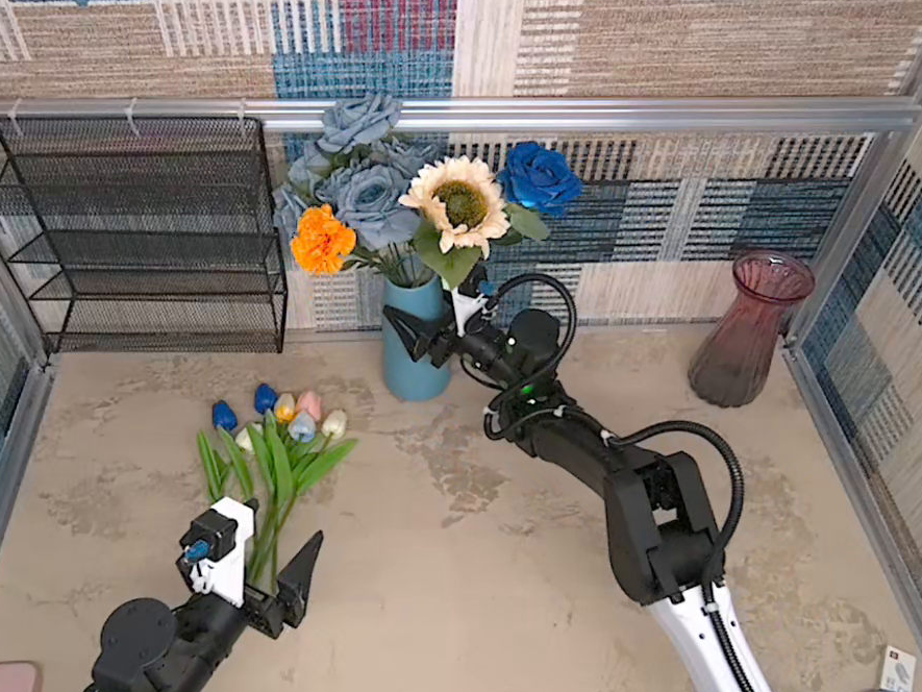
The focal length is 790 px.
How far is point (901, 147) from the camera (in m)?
1.010
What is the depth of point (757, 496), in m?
1.056
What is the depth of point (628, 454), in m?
0.805
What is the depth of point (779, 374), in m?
1.209
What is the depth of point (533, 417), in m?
0.929
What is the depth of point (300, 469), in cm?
104.8
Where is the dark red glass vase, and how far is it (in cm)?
(733, 366), 106.1 cm
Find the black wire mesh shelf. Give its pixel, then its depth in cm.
(140, 232), 113.0 cm
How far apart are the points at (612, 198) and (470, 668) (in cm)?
66.8
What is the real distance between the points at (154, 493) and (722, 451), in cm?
71.0
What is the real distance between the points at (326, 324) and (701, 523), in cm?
69.1
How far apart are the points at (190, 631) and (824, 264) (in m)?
1.042
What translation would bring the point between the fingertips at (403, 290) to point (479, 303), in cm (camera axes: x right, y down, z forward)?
9.0, 3.1, -9.6
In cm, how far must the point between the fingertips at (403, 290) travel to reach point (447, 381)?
18.4
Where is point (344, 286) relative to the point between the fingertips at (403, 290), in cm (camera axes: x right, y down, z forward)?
-8.8, -3.3, 17.2
